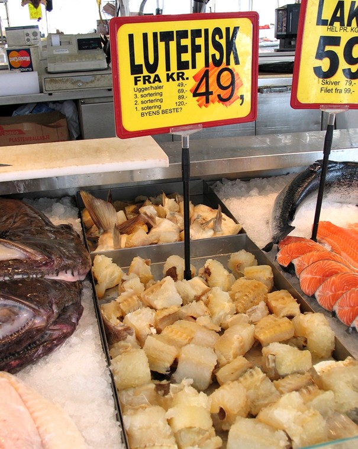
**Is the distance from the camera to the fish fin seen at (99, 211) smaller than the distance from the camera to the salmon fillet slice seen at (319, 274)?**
No.

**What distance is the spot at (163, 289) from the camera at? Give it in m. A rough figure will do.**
1.4

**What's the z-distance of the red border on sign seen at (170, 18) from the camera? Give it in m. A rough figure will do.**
1.3

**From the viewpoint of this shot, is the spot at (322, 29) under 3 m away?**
Yes.

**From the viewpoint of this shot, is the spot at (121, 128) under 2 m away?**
Yes.

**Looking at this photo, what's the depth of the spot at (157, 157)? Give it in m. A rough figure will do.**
1.5

